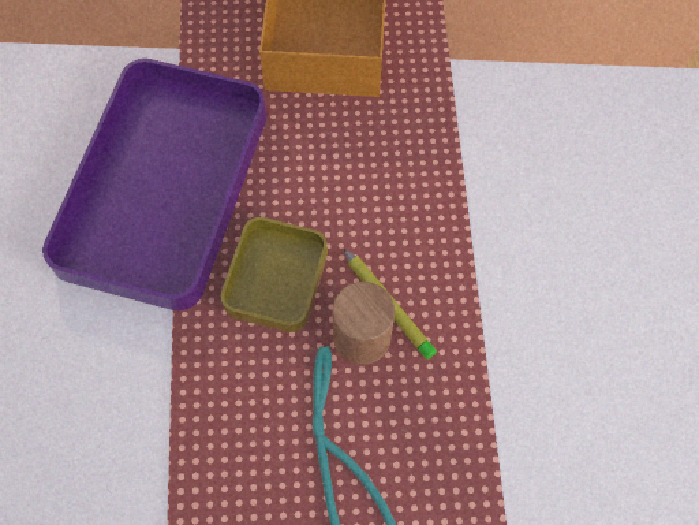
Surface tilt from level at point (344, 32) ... 0 degrees
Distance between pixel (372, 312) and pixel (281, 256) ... 11 centimeters
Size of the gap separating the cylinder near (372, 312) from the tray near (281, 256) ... 2 centimeters
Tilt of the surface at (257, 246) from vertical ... 90 degrees
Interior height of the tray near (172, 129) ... 2 centimeters
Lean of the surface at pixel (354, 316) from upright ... 90 degrees
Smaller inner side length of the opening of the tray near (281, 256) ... 6 centimeters
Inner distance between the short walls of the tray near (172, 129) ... 20 centimeters
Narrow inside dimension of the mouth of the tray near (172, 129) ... 12 centimeters
